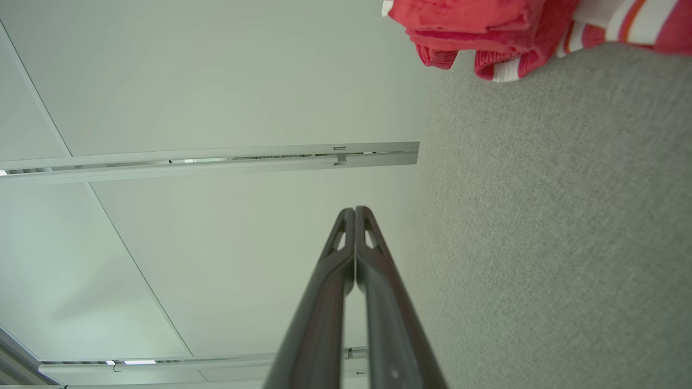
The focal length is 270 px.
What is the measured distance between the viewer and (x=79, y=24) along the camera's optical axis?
0.571 m

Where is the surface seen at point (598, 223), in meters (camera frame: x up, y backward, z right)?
(-0.015, -0.128, 0.125)

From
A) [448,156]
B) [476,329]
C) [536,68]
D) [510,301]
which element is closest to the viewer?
[536,68]

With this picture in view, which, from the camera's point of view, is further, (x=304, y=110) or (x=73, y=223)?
(x=73, y=223)

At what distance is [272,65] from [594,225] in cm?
68.6

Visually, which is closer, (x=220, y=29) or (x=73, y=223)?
(x=220, y=29)

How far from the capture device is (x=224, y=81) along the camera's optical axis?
0.664 meters

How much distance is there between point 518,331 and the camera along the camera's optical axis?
19.0cm

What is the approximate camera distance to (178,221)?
84.6 centimetres

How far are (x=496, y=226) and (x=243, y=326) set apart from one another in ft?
4.043

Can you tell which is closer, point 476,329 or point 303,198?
point 476,329

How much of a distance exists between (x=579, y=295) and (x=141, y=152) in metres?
0.947

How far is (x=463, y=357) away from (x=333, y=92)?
619mm

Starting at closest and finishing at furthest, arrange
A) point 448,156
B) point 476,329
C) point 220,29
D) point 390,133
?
point 476,329 < point 448,156 < point 220,29 < point 390,133

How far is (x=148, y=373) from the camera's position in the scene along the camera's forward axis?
129.6 cm

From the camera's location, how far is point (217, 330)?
1.154m

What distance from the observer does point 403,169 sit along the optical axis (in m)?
0.811

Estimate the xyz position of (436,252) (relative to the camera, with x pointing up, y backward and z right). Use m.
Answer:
(-0.074, -0.338, 0.115)

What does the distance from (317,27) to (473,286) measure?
2.042 feet

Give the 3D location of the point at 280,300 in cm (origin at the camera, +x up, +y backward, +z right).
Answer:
(-43.3, -108.5, -26.3)

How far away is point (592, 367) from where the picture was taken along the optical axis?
13.3cm

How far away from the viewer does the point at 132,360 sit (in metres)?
1.246

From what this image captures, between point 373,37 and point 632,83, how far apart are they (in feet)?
1.999
